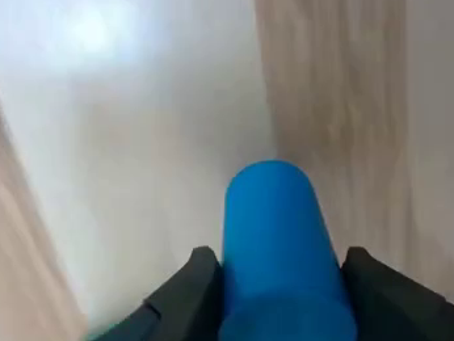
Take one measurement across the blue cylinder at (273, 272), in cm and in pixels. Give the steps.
Real size ≈ 2.4 cm
Opposite edges: (225, 271), (339, 274)
Apparent size = √((339 - 225)² + (274 - 271)²) = 114 px
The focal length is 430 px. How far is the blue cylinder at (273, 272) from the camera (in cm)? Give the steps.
Distance = focal length · real size / apparent size = 430 · 2.4 / 114 = 9.1 cm
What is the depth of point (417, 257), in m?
0.17
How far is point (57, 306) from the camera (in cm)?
16.8
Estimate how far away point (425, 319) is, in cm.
6.8
